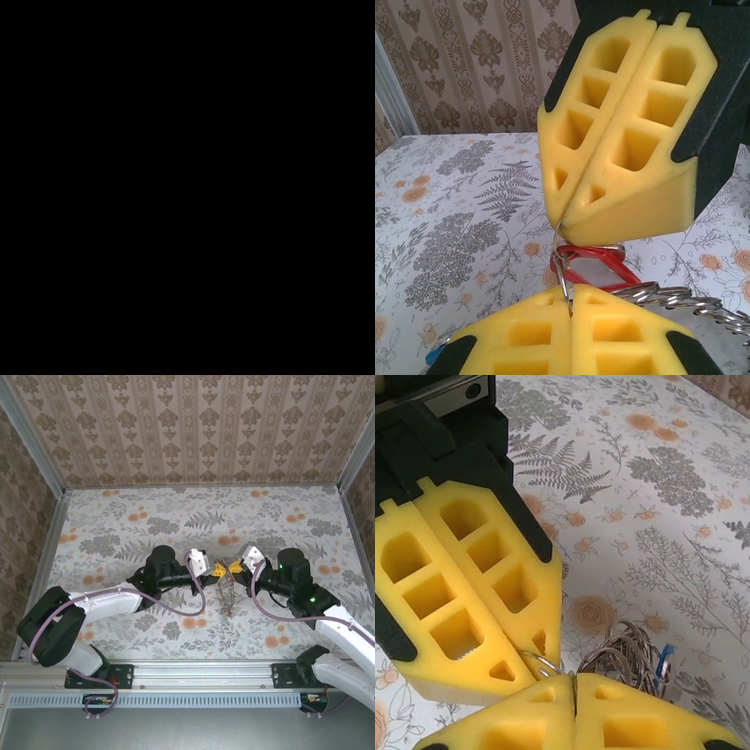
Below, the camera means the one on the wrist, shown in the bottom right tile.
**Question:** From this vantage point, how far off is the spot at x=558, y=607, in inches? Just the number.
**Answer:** 4

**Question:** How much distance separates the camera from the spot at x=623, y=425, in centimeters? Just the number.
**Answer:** 56

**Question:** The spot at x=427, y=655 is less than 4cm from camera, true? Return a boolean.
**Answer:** False

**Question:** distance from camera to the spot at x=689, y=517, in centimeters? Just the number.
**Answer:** 45

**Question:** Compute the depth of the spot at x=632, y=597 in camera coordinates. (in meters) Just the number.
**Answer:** 0.37

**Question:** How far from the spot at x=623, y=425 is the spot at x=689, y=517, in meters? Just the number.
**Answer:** 0.19

